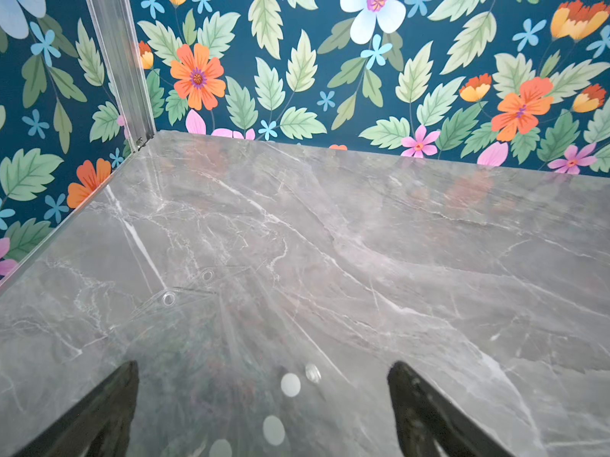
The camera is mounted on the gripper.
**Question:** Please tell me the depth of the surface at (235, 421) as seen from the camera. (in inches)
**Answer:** It's about 5.8 inches away.

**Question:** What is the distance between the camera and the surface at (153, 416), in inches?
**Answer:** The surface at (153, 416) sits about 5.5 inches away.

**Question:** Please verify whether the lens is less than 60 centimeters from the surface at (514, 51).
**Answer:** Yes

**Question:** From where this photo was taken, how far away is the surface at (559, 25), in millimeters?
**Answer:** Looks like 372 millimeters.

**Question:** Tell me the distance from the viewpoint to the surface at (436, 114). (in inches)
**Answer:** The surface at (436, 114) sits about 17.0 inches away.

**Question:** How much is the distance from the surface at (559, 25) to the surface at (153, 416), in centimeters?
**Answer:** Roughly 57.9 centimeters in a straight line.

